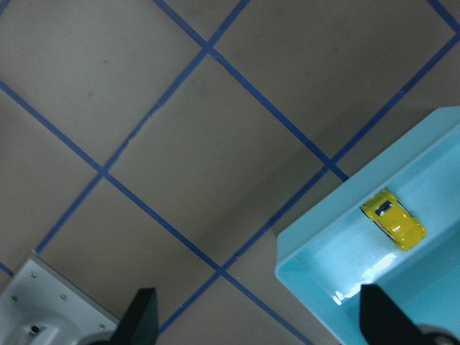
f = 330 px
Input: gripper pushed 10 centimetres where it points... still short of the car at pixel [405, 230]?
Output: Yes.
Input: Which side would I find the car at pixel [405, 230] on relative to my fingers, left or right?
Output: Right, as far as I can tell.
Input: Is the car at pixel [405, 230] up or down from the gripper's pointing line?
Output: It's down in the gripper's frame.
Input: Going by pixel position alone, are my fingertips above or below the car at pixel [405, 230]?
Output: In the picture, the fingertips are below the car at pixel [405, 230].
